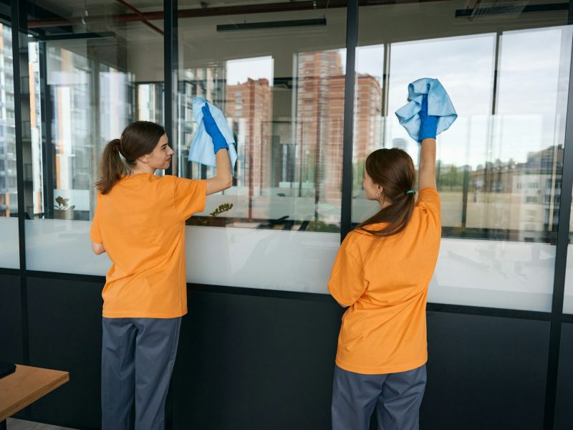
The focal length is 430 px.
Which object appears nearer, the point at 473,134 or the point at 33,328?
the point at 33,328

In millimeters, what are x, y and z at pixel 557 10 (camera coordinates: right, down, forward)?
(2202, -1661, 3508)

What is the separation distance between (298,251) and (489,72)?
419 centimetres

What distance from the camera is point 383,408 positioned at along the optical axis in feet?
4.43

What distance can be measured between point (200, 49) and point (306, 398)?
5.16 meters

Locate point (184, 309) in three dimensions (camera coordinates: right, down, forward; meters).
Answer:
(-0.39, 0.36, 1.64)

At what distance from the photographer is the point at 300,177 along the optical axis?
241 inches

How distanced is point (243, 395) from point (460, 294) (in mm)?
1065

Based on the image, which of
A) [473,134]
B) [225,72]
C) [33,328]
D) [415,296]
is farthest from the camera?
[225,72]

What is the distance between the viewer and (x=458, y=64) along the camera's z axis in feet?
16.3

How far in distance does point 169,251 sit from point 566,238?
1.51m

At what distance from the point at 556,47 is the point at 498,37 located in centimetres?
174

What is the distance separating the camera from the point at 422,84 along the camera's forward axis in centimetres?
142

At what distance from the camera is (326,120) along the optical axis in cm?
618

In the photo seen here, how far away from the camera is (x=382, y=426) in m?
1.37

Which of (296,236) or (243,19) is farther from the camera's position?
(243,19)

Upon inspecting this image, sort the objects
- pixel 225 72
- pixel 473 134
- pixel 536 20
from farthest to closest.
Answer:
pixel 225 72
pixel 473 134
pixel 536 20

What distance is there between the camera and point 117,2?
408cm

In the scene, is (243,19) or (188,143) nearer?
(188,143)

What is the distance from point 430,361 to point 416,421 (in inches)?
18.9

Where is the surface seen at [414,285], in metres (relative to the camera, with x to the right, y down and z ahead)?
(0.37, 0.21, 1.26)

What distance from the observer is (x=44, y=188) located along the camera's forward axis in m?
2.43

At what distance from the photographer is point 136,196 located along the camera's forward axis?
1504 millimetres
